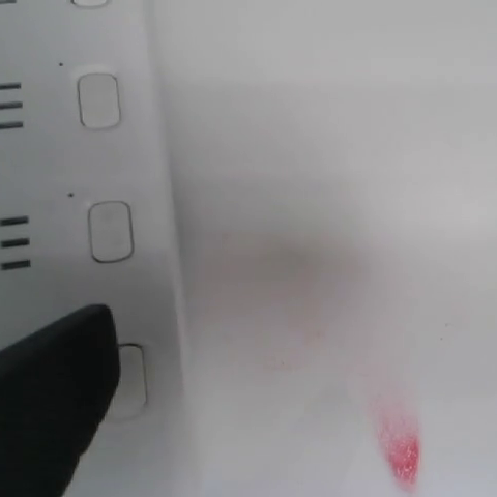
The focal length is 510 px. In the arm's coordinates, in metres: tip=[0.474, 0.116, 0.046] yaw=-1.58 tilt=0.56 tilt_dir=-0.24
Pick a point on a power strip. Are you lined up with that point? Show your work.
Power strip: at (83, 232)
Where the gripper would land: (295, 355)
Gap right in the image ≈ -0.066 m
Gap up in the image ≈ 0.035 m
Image right, in the arm's axes = (cos(yaw), sin(yaw)) = (cos(-1.58), sin(-1.58)) = (-0.009, -1.000)
Image up, in the arm's axes = (-sin(yaw), cos(yaw)) = (1.000, -0.009)
Move = gap right · image right + gap up · image up = -0.066 · (-0.009, -1.000) + 0.035 · (1.000, -0.009) = (0.036, 0.066) m
Goal = tip + move = (0.474, 0.116) + (0.036, 0.066) = (0.510, 0.182) m
Distance to move = √(0.036² + 0.066²) = 0.075 m
Lined up (within 0.02 m)? 0.075 ≥ 0.02, so no
